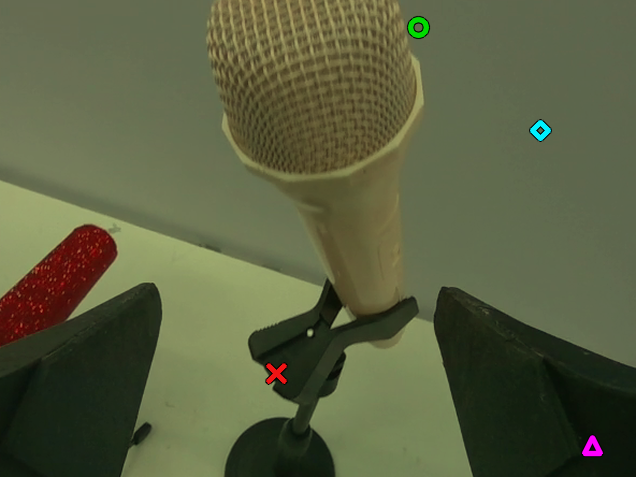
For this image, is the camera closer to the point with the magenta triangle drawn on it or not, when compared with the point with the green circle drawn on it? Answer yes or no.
yes

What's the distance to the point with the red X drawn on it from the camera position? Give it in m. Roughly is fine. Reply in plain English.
The point with the red X drawn on it sits 0.23 metres from the camera.

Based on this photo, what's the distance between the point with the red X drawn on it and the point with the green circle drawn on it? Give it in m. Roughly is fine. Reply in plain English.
Straight-line distance, the point with the red X drawn on it to the point with the green circle drawn on it: 0.27 metres.

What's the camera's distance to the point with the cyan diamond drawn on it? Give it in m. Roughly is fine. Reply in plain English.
The depth at the point with the cyan diamond drawn on it is 0.39 metres.

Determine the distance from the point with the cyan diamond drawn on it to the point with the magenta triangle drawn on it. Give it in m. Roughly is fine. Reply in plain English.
The distance separating the point with the cyan diamond drawn on it and the point with the magenta triangle drawn on it is roughly 0.37 metres.

